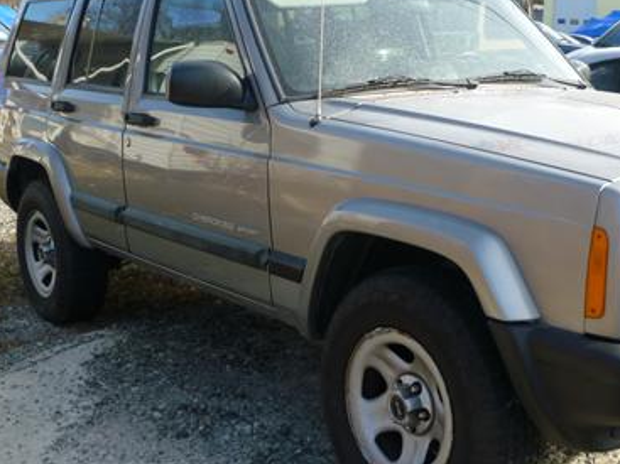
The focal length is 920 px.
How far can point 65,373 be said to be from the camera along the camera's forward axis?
4573mm

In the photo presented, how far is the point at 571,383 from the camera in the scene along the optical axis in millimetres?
2439

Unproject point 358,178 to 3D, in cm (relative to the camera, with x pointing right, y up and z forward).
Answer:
(16, 18, 307)

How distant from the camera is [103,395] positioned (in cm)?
431

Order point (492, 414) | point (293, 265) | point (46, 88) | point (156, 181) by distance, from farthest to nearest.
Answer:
point (46, 88) → point (156, 181) → point (293, 265) → point (492, 414)

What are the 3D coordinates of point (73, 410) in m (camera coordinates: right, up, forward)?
(-1.05, -0.80, 4.20)

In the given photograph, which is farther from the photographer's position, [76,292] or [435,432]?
[76,292]

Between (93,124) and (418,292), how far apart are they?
7.73ft

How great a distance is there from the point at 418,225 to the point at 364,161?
37 cm

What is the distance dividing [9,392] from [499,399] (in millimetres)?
2676

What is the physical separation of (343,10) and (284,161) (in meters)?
0.74

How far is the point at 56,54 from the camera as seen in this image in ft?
16.7

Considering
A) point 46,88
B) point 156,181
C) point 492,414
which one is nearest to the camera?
point 492,414

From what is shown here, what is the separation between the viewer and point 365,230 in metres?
2.99

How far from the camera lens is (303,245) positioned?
11.0 ft

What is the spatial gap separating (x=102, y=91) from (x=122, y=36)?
0.30m

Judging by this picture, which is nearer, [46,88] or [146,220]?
[146,220]

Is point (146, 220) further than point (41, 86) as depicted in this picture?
No

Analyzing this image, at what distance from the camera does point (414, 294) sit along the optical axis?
2.86 m

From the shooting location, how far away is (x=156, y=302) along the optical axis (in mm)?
5658

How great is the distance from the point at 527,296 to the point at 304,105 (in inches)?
48.3

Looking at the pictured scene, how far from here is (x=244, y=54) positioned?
11.8 feet

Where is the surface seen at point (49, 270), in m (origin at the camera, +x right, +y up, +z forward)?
(-1.51, -0.22, 5.46)
